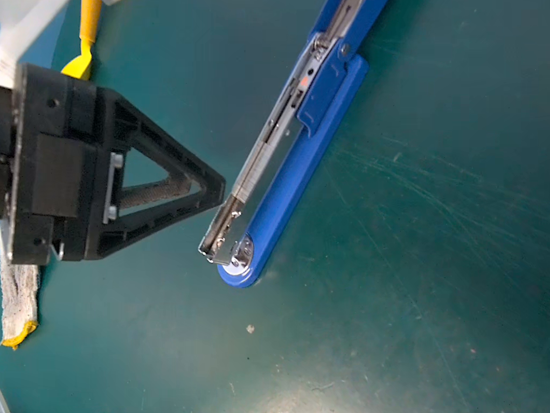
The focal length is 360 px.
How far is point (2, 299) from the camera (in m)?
0.495
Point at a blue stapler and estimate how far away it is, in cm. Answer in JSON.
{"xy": [329, 70], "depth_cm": 19.2}
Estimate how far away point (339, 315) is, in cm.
20.0
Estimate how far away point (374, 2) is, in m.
0.190
